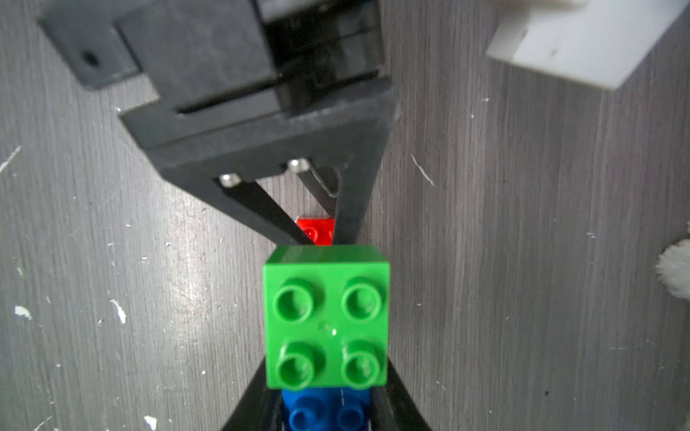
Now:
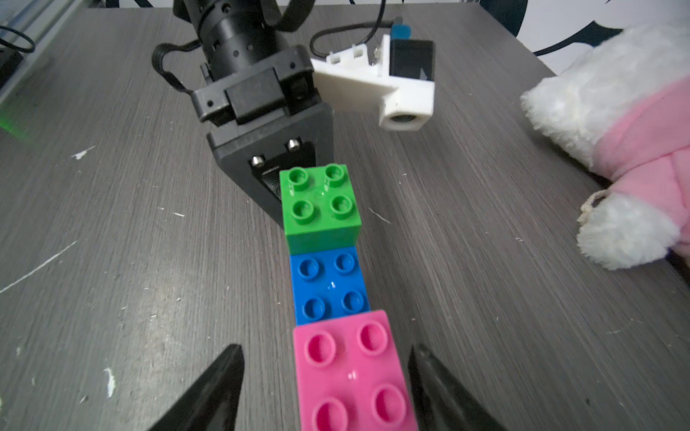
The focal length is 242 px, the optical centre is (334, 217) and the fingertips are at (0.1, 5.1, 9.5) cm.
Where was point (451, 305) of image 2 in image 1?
[465, 298]
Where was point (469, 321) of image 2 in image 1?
[477, 315]
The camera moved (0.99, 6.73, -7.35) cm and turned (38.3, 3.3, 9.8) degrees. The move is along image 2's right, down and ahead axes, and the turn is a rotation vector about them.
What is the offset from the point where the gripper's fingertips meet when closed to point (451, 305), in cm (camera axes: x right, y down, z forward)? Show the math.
Same point in image 1: (465, 298)
Lens distortion: small
With the camera's turn undone = (465, 298) rotated by (-38.3, -3.3, -9.8) degrees = (559, 522)
Parallax in y = 522 - 305 = 217 px
Pixels from centre = 522 - 217 = 305 px
Depth = (focal length * move down - pixels from centre * move ahead) / parallax = (242 * 6.73 - 305 * (-7.35)) / 217 = (1628.66 - (-2241.75)) / 217 = 3870.41 / 217 = 17.8 cm
Right of the camera: about 8.6 cm
Down from the camera: about 6.1 cm
From the fingertips = (right, down, depth) - fingertips = (8.6, 6.1, 17.8) - (0.1, 5.1, 9.5) = (8.5, 1.0, 8.3) cm
Between the fingers? no
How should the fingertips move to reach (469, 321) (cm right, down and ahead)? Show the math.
Same point in image 1: (477, 315)
Lens distortion: small
With the camera's turn undone = (477, 315) rotated by (-38.3, -3.3, -9.8) degrees = (598, 560)
Parallax in y = 560 - 321 = 239 px
Pixels from centre = 560 - 217 = 343 px
Depth = (focal length * move down - pixels from centre * move ahead) / parallax = (242 * 6.73 - 343 * (-7.35)) / 239 = (1628.66 - (-2521.05)) / 239 = 4149.71 / 239 = 17.4 cm
Right of the camera: about 9.8 cm
Down from the camera: about 7.0 cm
From the fingertips = (right, down, depth) - fingertips = (9.8, 7.0, 17.4) - (0.1, 5.1, 9.5) = (9.7, 1.9, 7.9) cm
Between the fingers? no
